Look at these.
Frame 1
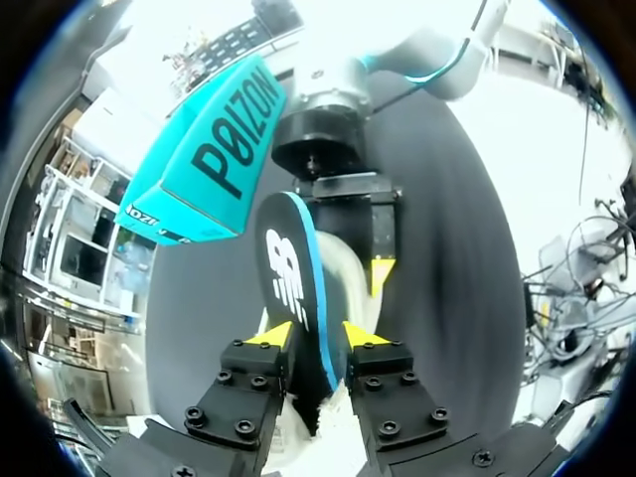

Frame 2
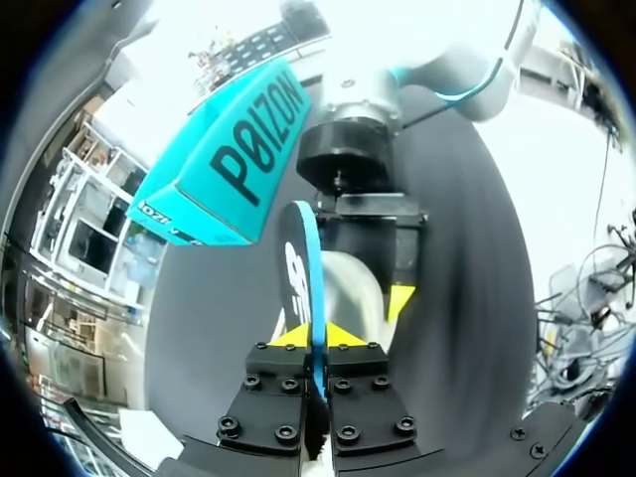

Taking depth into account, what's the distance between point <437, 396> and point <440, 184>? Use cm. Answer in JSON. {"answer_cm": 24.7}
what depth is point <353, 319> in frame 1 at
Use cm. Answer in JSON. {"answer_cm": 13.5}
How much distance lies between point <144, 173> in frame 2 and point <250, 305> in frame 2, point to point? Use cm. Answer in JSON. {"answer_cm": 273.5}
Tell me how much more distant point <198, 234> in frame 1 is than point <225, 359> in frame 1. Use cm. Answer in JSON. {"answer_cm": 24.5}
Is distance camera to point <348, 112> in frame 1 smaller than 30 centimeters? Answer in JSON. {"answer": true}
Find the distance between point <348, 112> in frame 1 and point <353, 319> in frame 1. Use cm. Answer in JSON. {"answer_cm": 18.9}
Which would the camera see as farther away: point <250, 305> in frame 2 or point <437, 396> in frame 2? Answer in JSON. {"answer": "point <250, 305> in frame 2"}
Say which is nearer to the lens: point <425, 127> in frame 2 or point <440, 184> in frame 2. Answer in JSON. {"answer": "point <440, 184> in frame 2"}
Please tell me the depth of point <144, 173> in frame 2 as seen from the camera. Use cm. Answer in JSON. {"answer_cm": 180.7}
